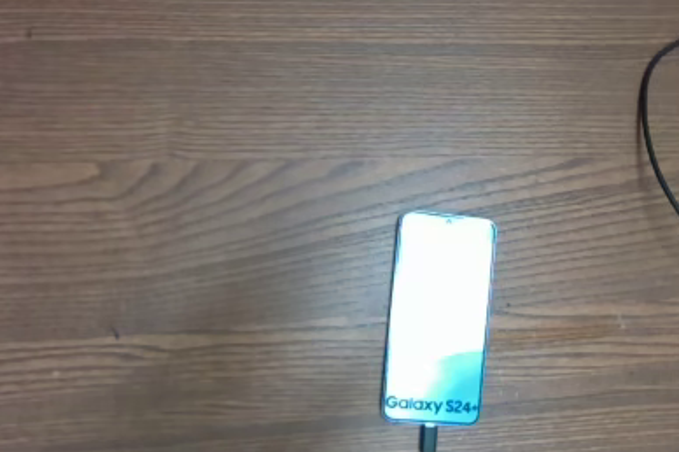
<question>Tell me if the phone would slide into a 3.1cm opening without touching the sides.
(A) Yes (B) No</question>
<answer>(B)</answer>
<question>Next: overall length of the phone.
(A) 10cm (B) 16cm (C) 23cm (D) 7cm</question>
<answer>(B)</answer>
<question>From where this photo was taken, how far away is the phone?
(A) 20cm (B) 94cm (C) 44cm</question>
<answer>(C)</answer>
